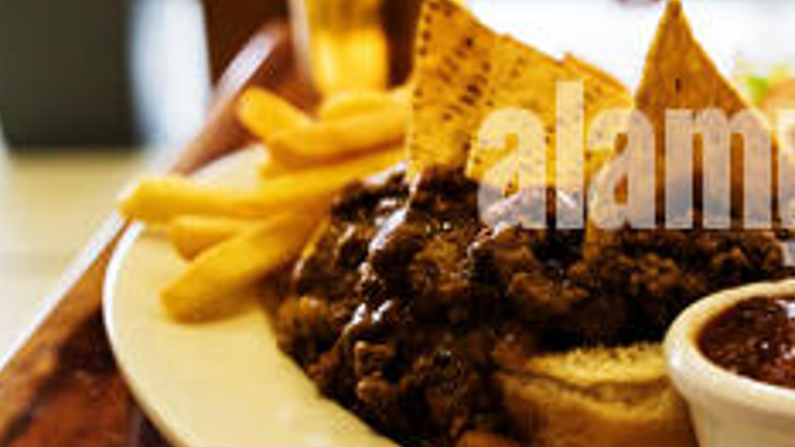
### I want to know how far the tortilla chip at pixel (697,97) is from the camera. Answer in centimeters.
Approx. 43.9 cm.

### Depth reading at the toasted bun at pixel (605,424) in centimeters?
Approx. 41.6 cm.

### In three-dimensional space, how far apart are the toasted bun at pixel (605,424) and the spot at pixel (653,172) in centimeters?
Approx. 5.5 cm.

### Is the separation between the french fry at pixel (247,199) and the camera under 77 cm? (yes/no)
Yes.

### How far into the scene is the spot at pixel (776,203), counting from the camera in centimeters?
Approx. 45.0 cm.

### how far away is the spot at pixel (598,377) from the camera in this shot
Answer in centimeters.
Approx. 41.9 cm.

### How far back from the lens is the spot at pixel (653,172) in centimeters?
Approx. 43.5 cm.

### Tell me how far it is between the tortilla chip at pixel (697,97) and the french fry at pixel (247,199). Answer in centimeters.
Approx. 12.5 cm.

